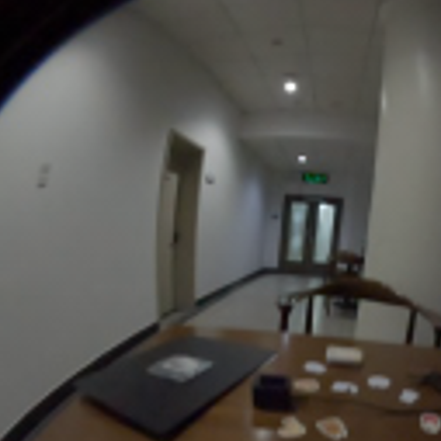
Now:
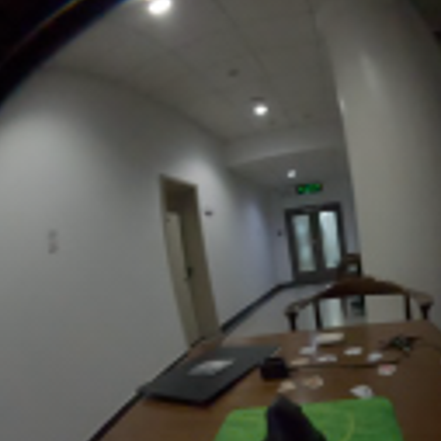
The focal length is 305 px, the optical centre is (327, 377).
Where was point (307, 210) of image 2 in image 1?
[308, 199]
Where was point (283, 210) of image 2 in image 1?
[284, 194]
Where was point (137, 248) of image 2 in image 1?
[127, 201]
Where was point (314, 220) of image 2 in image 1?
[312, 210]
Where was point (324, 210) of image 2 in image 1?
[325, 202]
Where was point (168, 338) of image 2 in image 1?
[139, 304]
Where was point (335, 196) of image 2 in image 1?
[340, 191]
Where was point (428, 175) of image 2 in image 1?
out of view
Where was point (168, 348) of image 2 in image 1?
[137, 316]
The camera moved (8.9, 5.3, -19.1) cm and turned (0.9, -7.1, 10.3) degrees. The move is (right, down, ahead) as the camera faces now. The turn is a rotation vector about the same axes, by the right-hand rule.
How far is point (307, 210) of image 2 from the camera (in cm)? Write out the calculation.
Match in image 1: (308, 199)
Lens distortion: too large to triangulate
Depth by eye ≈ 610.9 cm
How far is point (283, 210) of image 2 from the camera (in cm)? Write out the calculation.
Match in image 1: (284, 194)
Lens distortion: too large to triangulate
Depth by eye ≈ 613.3 cm
